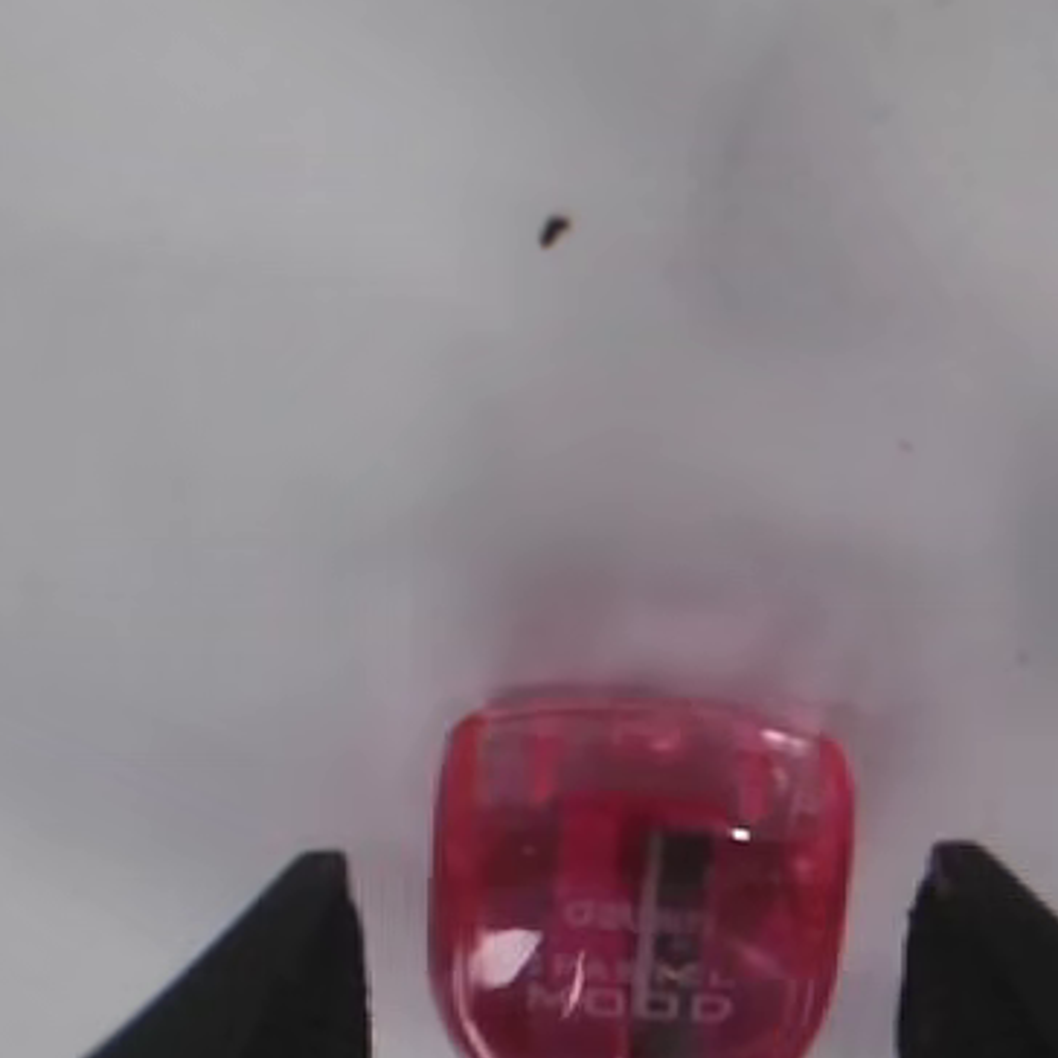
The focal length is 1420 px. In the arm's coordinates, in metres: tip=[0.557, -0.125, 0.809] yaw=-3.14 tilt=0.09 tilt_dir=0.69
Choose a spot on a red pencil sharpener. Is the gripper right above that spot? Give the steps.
Red pencil sharpener: at (640, 914)
Where the gripper would land: (626, 889)
Error right in the image: about 0.001 m
Error up in the image: about -0.002 m
Image right, in the arm's axes = (cos(yaw), sin(yaw)) = (cos(-3.14), sin(-3.14)) = (-1.000, -0.002)
Image up, in the arm's axes = (-sin(yaw), cos(yaw)) = (0.002, -1.000)
Move = error right * image right + error up * image up = 0.001 * (-1.000, -0.002) + (-0.002) * (0.002, -1.000) = (-0.001, 0.002) m
New position = tip + move = (0.557, -0.125) + (-0.001, 0.002) = (0.556, -0.123) m
Distance to move = sqrt((-0.001)^2 + 0.002^2) = 0.002 m
Lined up (within 0.02 m)? 0.002 < 0.02, so yes
